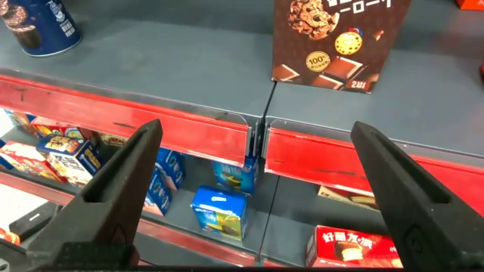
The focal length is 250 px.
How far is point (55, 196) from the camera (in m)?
0.624
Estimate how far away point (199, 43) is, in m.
0.297
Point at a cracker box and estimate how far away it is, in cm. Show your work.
Position in the image: (335, 34)
Endpoints: (274, 42), (391, 46)
Size in the image = sqrt((391 - 274)^2 + (46 - 42)^2) = 117 px
Actual size: about 9.1 cm
Depth = focal length * actual size / size in the image = 250 * 9.1 / 117 = 19.4 cm
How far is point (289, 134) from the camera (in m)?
0.208
